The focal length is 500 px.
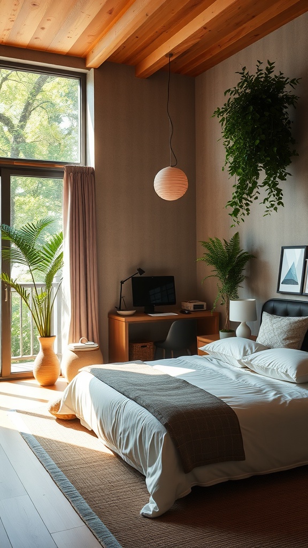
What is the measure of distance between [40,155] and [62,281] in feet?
4.41

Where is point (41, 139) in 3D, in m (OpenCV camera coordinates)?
(-1.18, -1.41, 5.25)

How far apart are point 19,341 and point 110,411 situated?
2816 millimetres

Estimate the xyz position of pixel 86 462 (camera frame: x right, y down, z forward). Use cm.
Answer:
(-42, 118, 312)

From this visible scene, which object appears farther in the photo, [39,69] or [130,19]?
[39,69]

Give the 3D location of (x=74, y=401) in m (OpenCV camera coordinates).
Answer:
(-0.60, 0.95, 3.73)

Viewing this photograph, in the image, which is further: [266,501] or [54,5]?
[54,5]

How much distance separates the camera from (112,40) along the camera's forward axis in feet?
14.7

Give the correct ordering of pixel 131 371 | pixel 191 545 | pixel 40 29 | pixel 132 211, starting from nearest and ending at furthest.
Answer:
pixel 191 545 → pixel 131 371 → pixel 40 29 → pixel 132 211

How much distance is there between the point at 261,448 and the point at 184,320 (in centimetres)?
236

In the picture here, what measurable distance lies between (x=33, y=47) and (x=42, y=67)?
0.24 m

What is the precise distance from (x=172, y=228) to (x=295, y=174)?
1.81m

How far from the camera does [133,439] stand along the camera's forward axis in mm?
2768

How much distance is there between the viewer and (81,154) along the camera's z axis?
5.45 meters

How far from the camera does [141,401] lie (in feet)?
9.34

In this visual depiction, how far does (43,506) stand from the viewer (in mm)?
2555

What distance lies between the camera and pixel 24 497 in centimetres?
265

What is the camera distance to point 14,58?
500cm

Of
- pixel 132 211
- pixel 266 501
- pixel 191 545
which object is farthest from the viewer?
pixel 132 211

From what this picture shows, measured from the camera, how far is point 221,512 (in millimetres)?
2498

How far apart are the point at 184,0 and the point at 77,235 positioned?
2.36 metres

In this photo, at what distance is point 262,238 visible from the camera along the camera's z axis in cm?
470

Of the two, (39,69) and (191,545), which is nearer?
(191,545)
